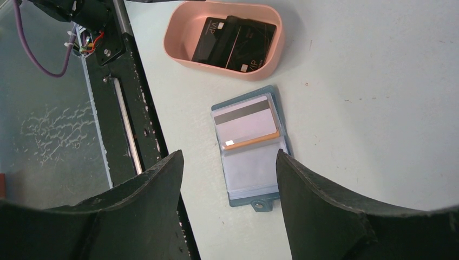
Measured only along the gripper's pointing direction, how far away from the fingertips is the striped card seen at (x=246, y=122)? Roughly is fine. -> About 14 centimetres
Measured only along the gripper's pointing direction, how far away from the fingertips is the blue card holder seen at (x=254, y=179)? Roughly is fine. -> About 7 centimetres
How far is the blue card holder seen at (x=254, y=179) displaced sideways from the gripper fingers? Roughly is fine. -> 3 centimetres right
